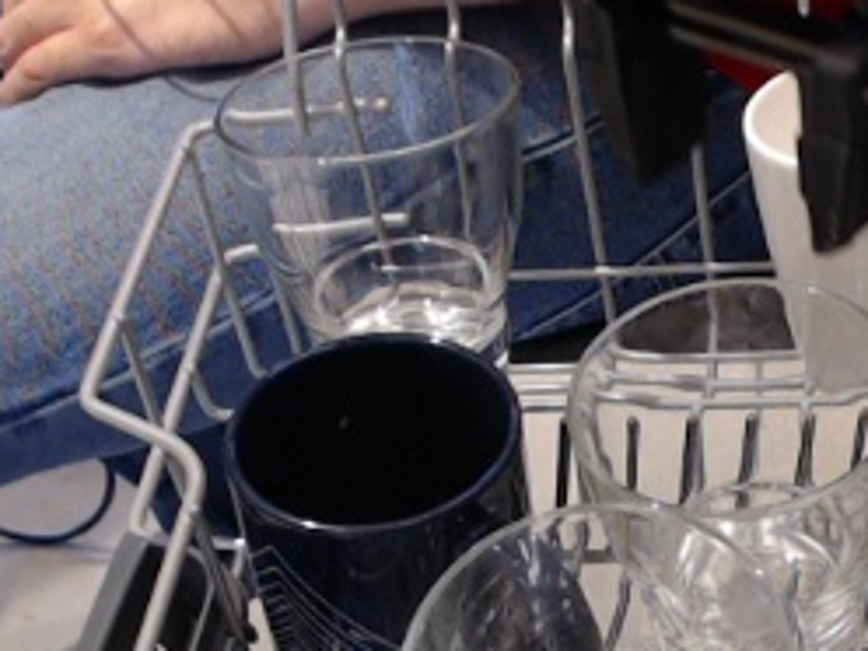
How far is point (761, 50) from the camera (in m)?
0.476
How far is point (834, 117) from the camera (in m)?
0.460
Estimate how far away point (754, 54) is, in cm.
47.9
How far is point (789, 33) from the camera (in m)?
0.475
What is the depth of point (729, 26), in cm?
47.9
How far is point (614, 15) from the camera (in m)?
0.490
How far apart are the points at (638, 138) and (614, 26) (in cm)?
3.2
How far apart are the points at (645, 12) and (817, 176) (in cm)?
6.0
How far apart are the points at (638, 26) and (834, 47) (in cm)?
5.5
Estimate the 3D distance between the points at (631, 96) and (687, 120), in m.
0.025
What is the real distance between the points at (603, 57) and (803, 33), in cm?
5.2
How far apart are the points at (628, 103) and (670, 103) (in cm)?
1.6
